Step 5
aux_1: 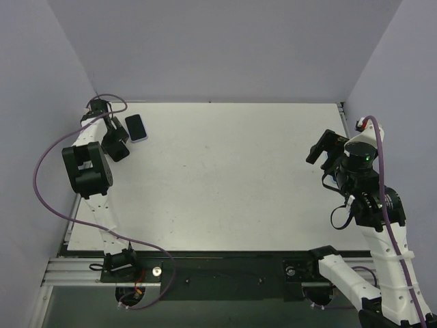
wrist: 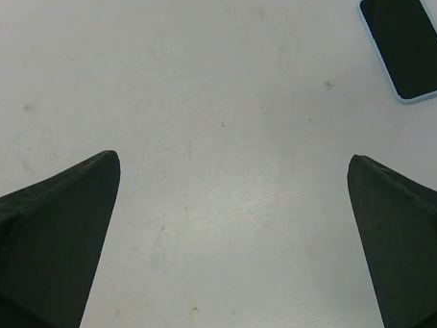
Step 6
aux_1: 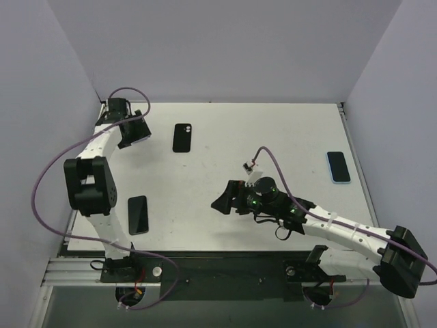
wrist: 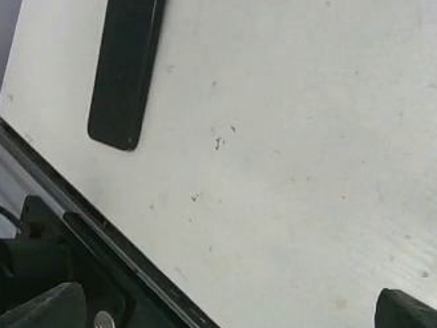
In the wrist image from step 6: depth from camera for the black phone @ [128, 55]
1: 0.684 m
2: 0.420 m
2: 0.420 m
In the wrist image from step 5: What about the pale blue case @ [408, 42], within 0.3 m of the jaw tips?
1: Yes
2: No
2: No
